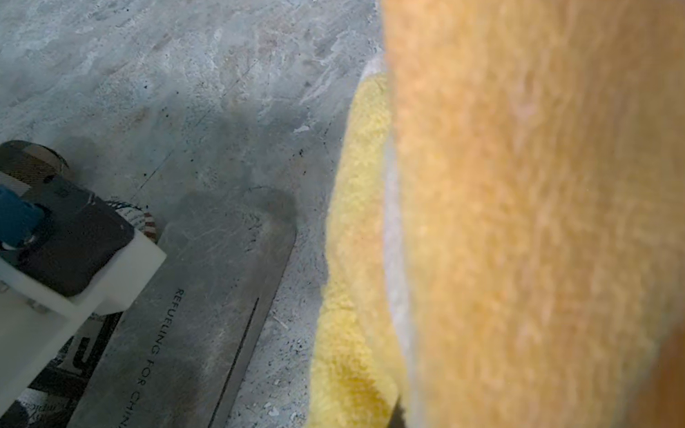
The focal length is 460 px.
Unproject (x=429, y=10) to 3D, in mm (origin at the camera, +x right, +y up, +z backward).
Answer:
(10, 23, -53)

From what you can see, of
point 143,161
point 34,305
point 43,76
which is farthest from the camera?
point 43,76

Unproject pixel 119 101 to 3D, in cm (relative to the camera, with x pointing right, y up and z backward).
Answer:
(-16.9, 8.6, -40.7)

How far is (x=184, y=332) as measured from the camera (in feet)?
1.020

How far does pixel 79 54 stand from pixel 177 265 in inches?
9.08

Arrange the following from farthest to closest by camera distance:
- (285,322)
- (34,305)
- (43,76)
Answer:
(43,76) > (285,322) > (34,305)

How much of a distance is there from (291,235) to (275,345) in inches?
2.32

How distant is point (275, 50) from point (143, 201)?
135mm

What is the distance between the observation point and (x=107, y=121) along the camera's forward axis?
0.405m

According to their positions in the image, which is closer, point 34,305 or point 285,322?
point 34,305

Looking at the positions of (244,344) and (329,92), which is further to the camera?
(329,92)

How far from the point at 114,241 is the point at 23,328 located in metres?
0.038

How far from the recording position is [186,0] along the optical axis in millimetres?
418

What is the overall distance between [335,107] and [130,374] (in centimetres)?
18.9

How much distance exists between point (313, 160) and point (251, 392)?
0.129 metres

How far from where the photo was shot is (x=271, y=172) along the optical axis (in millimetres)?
326

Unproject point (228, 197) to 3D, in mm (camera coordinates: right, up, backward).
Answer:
(-70, 13, -333)

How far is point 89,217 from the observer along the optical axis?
21.1cm

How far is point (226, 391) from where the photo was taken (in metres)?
0.289

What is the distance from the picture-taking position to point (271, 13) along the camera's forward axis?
37.7 centimetres

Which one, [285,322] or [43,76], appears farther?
[43,76]

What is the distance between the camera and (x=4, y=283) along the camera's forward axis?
0.663 ft

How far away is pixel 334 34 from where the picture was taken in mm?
346
